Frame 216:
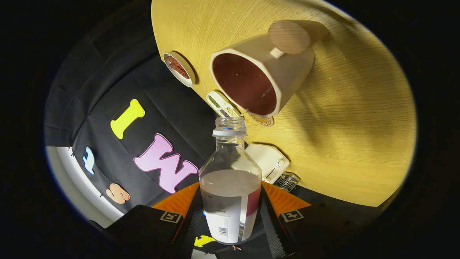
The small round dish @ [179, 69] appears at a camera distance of 47 centimetres.
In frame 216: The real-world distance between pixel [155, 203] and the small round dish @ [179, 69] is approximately 93 centimetres.
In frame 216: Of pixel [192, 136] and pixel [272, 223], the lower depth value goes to pixel [272, 223].
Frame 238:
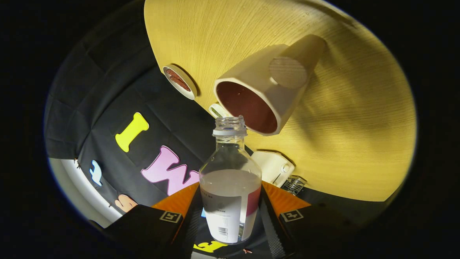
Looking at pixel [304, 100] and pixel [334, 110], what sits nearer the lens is pixel [334, 110].
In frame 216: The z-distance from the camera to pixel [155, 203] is 62 centimetres.
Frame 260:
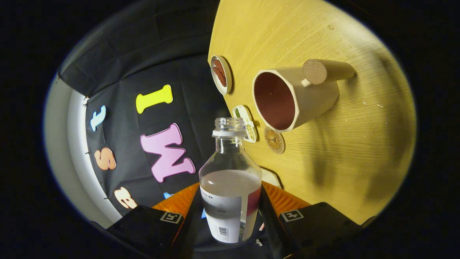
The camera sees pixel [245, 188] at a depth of 9 centimetres.
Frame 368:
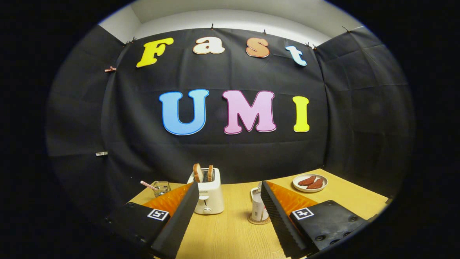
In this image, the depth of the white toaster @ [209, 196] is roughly 37 centimetres.
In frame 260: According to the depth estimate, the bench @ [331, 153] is 20 centimetres from the camera.
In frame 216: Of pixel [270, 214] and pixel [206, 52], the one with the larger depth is pixel [206, 52].
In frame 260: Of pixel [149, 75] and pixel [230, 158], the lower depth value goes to pixel [230, 158].
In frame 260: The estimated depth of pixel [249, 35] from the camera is 29 centimetres.
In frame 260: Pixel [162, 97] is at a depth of 78 centimetres.
